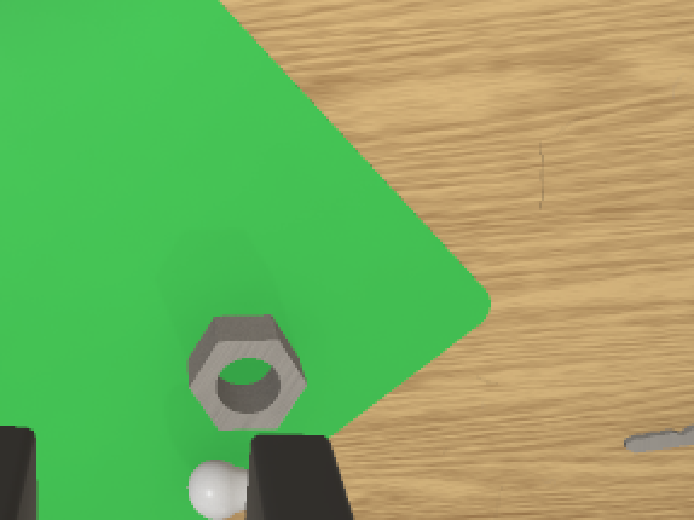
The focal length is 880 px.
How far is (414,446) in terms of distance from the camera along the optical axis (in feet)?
1.063

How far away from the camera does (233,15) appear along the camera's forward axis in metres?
0.250

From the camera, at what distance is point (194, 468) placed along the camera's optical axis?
0.309 meters

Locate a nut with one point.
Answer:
(245, 397)

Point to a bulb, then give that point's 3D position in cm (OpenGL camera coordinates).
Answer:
[218, 489], at (-4.4, -7.5, -29.3)

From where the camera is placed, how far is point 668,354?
1.074 ft
